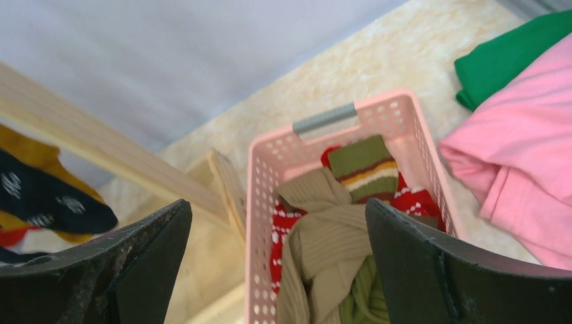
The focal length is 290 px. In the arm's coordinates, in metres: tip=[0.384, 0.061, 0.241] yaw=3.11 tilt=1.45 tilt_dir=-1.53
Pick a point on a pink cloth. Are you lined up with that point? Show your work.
Pink cloth: at (507, 151)
Going straight down, the gripper lands at: (365, 271)
Error right in the picture ≈ 0.150 m
Error up in the picture ≈ 0.098 m
Picture right, in the arm's axes = (cos(yaw), sin(yaw)) = (cos(3.11), sin(3.11)) = (-1.000, 0.032)
Picture up, in the arm's axes = (-sin(yaw), cos(yaw)) = (-0.032, -1.000)
Move = error right × picture right + error up × picture up = 0.150 × (-1.000, 0.032) + 0.098 × (-0.032, -1.000) = (-0.153, -0.093) m
New position = tip + move = (0.384, 0.061) + (-0.153, -0.093) = (0.231, -0.032) m
Length of the move = √((-0.153)² + (-0.093)²) = 0.179 m
Lined up (within 0.02 m)? 0.179 ≥ 0.02, so no
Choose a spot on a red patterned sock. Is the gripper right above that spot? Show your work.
Red patterned sock: at (284, 219)
Going straight down, the gripper lands at: (365, 271)
Error right in the picture ≈ -0.101 m
Error up in the picture ≈ 0.079 m
Picture right, in the arm's axes = (cos(yaw), sin(yaw)) = (cos(3.11), sin(3.11)) = (-1.000, 0.032)
Picture up, in the arm's axes = (-sin(yaw), cos(yaw)) = (-0.032, -1.000)
Move = error right × picture right + error up × picture up = -0.101 × (-1.000, 0.032) + 0.079 × (-0.032, -1.000) = (0.098, -0.082) m
New position = tip + move = (0.384, 0.061) + (0.098, -0.082) = (0.482, -0.021) m
Length of the move = √(0.098² + (-0.082)²) = 0.128 m
Lined up (within 0.02 m)? 0.128 ≥ 0.02, so no
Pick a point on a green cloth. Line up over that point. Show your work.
Green cloth: at (499, 59)
Going straight down, the gripper lands at: (365, 271)
Error right in the picture ≈ 0.187 m
Error up in the picture ≈ 0.224 m
Picture right, in the arm's axes = (cos(yaw), sin(yaw)) = (cos(3.11), sin(3.11)) = (-1.000, 0.032)
Picture up, in the arm's axes = (-sin(yaw), cos(yaw)) = (-0.032, -1.000)
Move = error right × picture right + error up × picture up = 0.187 × (-1.000, 0.032) + 0.224 × (-0.032, -1.000) = (-0.194, -0.218) m
New position = tip + move = (0.384, 0.061) + (-0.194, -0.218) = (0.190, -0.157) m
Length of the move = √((-0.194)² + (-0.218)²) = 0.292 m
Lined up before the move (within 0.02 m)? 0.292 ≥ 0.02, so no
